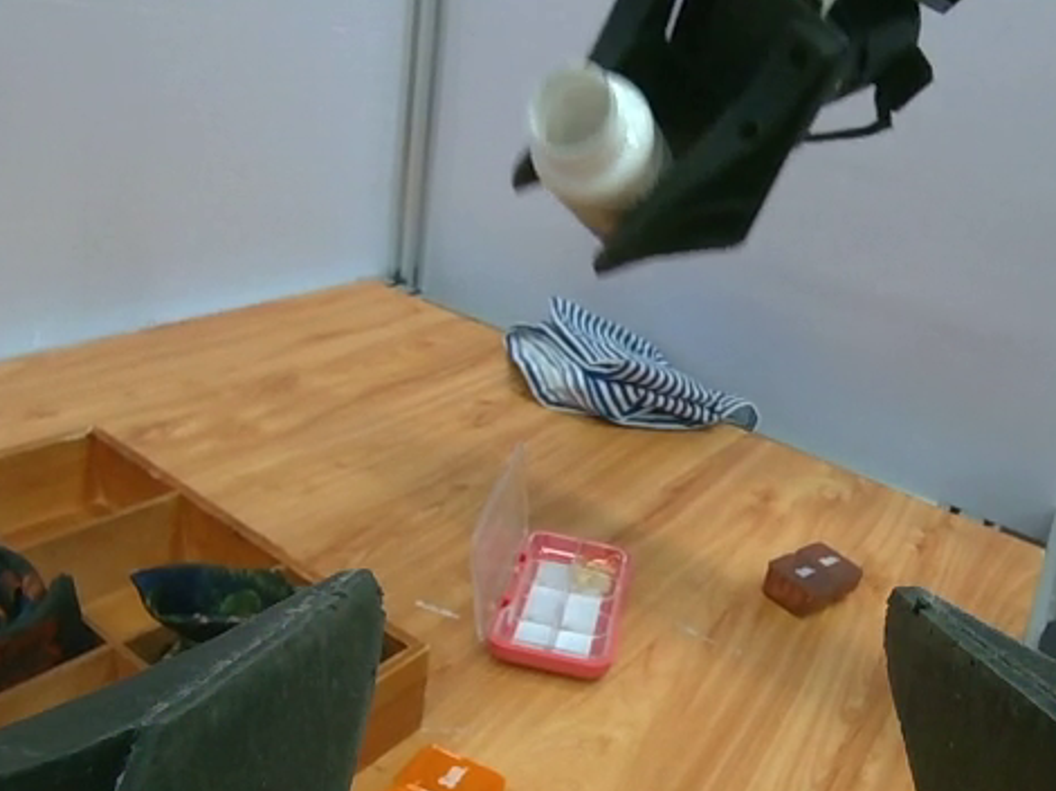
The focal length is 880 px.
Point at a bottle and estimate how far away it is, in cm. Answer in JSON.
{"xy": [596, 140], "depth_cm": 32.3}
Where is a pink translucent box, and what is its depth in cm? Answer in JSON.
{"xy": [551, 589], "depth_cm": 51.1}
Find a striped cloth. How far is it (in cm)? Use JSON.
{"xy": [580, 365], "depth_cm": 74.6}
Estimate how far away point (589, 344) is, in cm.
79.6
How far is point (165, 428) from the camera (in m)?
0.594
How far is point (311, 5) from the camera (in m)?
0.775
